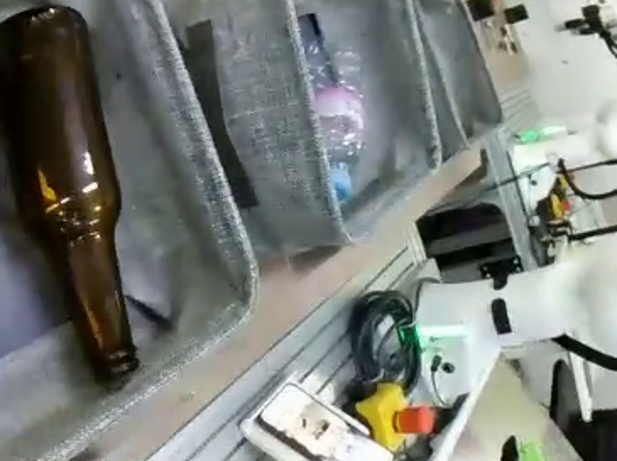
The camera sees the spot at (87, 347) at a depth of 0.30m.
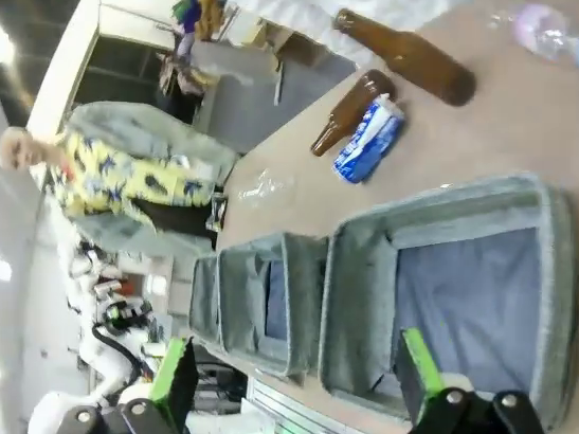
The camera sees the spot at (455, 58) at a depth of 0.45m.
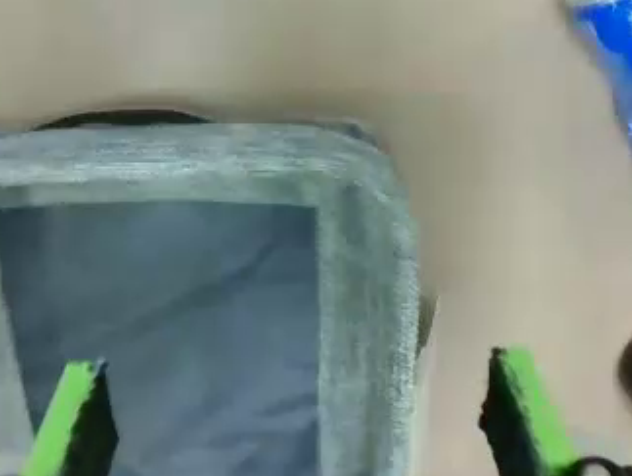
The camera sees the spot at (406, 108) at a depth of 0.31m.
